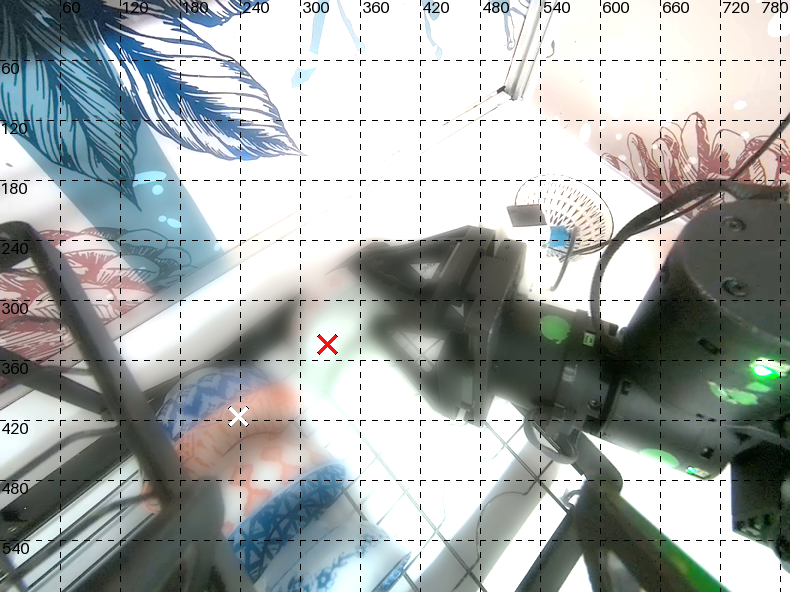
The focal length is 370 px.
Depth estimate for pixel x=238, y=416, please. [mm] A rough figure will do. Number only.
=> 249
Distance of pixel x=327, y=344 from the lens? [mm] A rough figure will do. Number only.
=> 317
